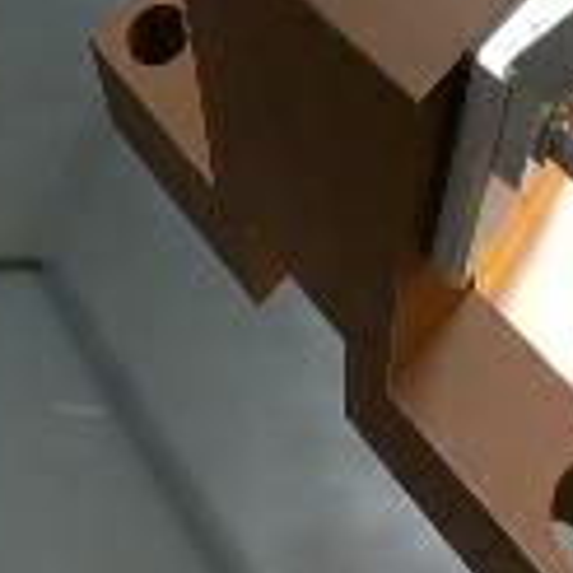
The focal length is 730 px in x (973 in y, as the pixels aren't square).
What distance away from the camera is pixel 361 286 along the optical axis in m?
0.174

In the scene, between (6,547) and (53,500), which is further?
(53,500)

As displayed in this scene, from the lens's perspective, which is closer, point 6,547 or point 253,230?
point 253,230

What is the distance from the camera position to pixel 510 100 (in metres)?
0.123

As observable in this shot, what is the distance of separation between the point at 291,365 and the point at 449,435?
0.350 metres

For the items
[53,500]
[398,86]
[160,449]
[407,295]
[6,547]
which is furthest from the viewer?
[160,449]

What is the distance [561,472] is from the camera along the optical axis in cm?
18.3

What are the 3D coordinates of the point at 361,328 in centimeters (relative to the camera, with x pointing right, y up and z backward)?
(1.9, -0.8, -18.6)

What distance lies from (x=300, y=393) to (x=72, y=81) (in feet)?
0.900

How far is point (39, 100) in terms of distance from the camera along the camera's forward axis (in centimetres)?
57.6

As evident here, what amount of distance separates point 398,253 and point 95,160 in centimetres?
51.0

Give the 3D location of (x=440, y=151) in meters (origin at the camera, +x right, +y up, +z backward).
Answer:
(0.029, 0.019, -0.139)

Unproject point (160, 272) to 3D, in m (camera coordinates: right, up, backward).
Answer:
(-0.099, 0.008, -0.575)

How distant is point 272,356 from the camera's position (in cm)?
54.0

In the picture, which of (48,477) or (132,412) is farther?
(132,412)

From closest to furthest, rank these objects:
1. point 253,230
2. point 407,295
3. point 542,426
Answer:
1. point 407,295
2. point 542,426
3. point 253,230

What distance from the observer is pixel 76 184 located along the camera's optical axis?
1.997 ft

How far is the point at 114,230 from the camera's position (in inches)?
23.39

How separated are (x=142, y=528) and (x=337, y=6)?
1.242 ft

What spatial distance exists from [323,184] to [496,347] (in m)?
0.067

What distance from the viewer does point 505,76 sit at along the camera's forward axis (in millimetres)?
122

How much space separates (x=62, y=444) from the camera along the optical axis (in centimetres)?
47.4
